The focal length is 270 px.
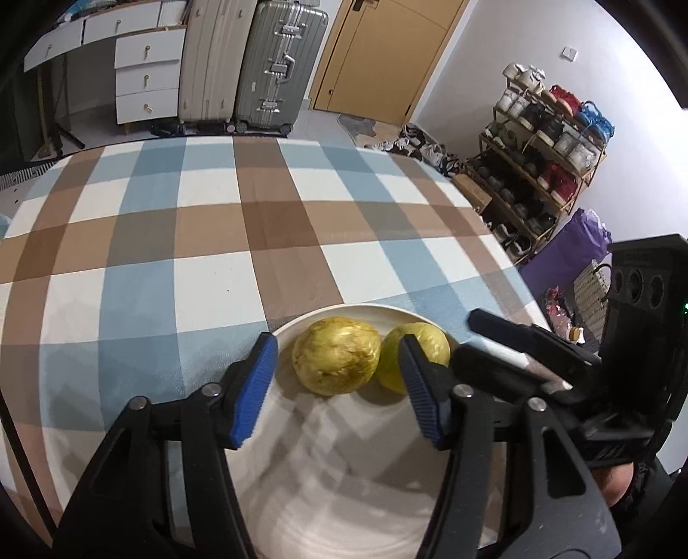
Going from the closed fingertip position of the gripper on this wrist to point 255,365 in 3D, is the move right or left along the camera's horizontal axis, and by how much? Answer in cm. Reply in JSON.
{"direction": "left", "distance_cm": 3.1}

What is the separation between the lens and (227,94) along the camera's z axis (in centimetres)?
106.3

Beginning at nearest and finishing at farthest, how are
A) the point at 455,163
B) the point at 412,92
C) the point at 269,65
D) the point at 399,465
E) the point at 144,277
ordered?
1. the point at 399,465
2. the point at 144,277
3. the point at 269,65
4. the point at 455,163
5. the point at 412,92

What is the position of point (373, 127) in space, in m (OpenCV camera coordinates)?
(0.324, -1.264, 2.089)

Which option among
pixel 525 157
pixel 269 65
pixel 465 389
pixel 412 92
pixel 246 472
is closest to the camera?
pixel 465 389

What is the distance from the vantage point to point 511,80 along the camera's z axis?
3.320 ft

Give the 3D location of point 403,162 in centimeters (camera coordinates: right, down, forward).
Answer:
(12.2, -19.9, 45.1)

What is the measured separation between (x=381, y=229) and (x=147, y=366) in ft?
0.880

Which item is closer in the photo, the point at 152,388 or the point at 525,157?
the point at 152,388

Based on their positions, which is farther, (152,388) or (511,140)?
(511,140)

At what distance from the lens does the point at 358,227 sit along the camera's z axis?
0.291 metres

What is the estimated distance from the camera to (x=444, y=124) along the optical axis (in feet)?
6.546

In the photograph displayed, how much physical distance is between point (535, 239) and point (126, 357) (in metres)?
1.628

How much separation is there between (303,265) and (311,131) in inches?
66.05

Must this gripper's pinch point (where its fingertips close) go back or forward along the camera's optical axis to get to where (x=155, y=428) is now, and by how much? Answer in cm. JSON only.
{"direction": "back", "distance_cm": 7.4}

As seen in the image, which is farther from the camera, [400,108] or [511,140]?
[400,108]

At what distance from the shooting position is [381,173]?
0.391m

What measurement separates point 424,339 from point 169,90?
4.906ft

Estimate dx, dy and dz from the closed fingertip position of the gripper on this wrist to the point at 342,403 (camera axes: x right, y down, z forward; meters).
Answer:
(0.004, 0.057, 0.036)

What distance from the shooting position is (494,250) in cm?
37.7

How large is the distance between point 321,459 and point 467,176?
68.65 inches

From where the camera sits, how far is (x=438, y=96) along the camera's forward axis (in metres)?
1.996

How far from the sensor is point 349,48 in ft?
5.113

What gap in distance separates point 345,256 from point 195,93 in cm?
135.2

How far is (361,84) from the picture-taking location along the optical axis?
187.8 cm

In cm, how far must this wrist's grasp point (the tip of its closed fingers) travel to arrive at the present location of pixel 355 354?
2.2

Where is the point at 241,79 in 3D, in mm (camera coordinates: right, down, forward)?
(-490, -981, 1033)
